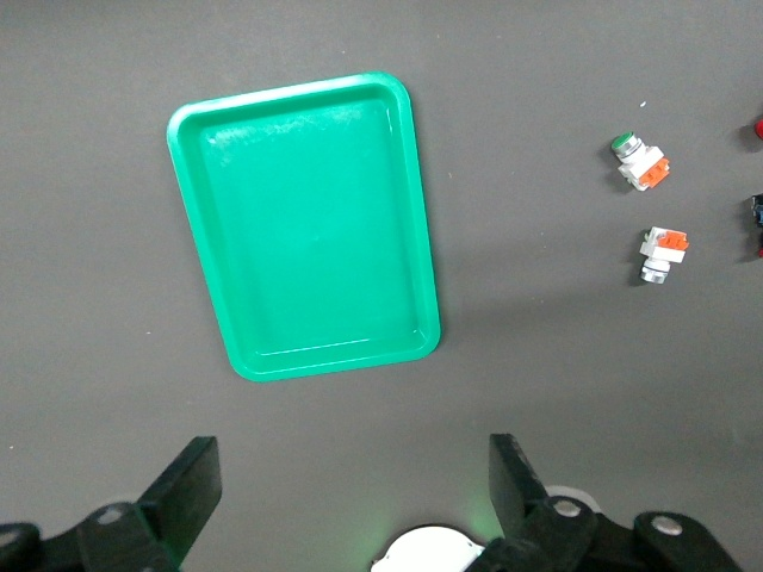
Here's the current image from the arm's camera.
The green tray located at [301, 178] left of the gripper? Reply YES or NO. YES
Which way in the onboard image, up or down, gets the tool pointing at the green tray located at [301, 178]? up
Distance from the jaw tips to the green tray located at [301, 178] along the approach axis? approx. 0.38m
